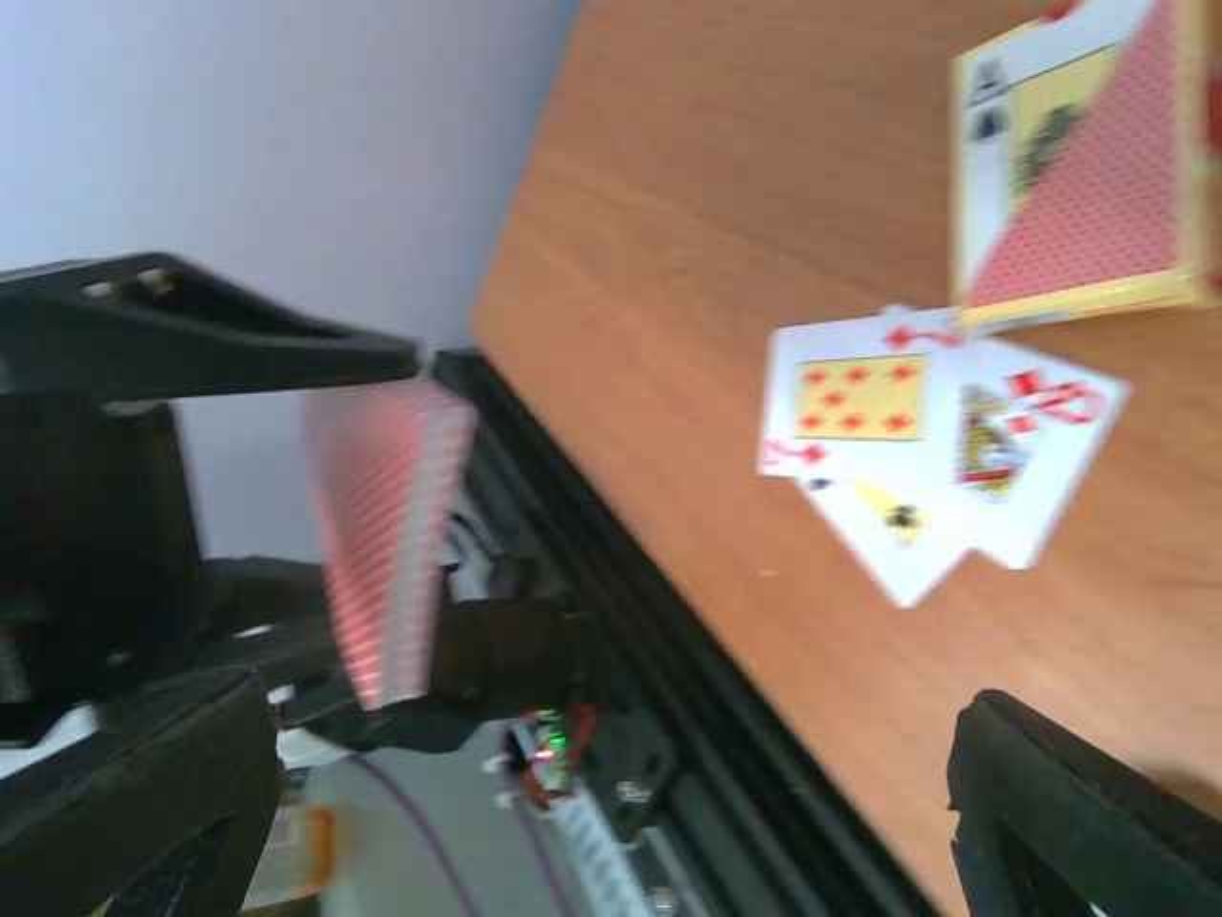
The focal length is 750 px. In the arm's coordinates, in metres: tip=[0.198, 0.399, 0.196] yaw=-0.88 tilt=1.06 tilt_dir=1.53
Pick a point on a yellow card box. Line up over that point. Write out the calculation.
Yellow card box: at (1083, 125)
Where the gripper would land: (1162, 656)
Error right in the picture ≈ 0.003 m
Error up in the picture ≈ 0.148 m
Picture right, in the arm's axes = (cos(yaw), sin(yaw)) = (cos(-0.88), sin(-0.88)) = (0.637, -0.771)
Picture up, in the arm's axes = (-sin(yaw), cos(yaw)) = (0.771, 0.637)
Move = error right × picture right + error up × picture up = 0.003 × (0.637, -0.771) + 0.148 × (0.771, 0.637) = (0.116, 0.092) m
Target = tip + move = (0.198, 0.399) + (0.116, 0.092) = (0.314, 0.491) m
Distance to move = √(0.116² + 0.092²) = 0.148 m
Lined up to begin with (within 0.02 m)? 0.148 ≥ 0.02, so no
